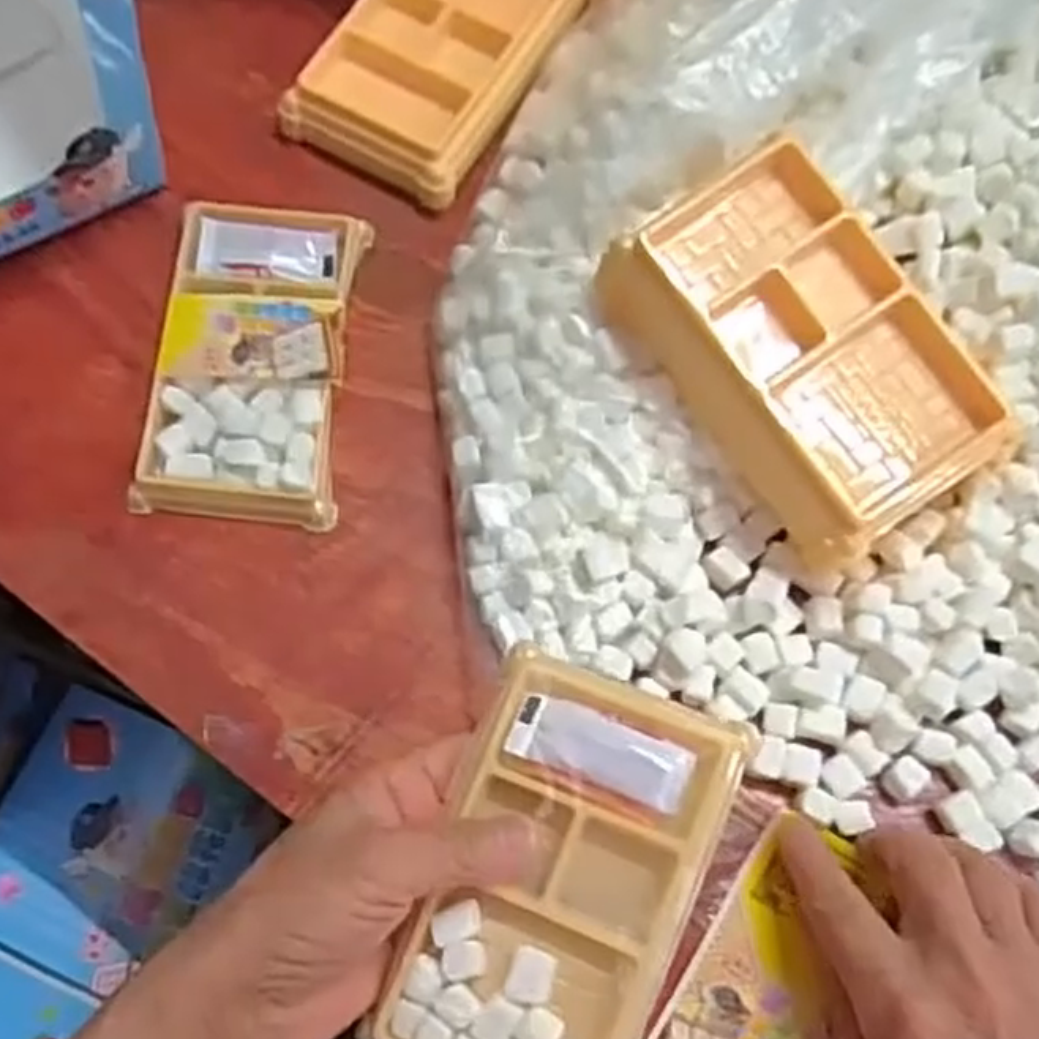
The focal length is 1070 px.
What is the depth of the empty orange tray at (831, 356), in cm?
38.3
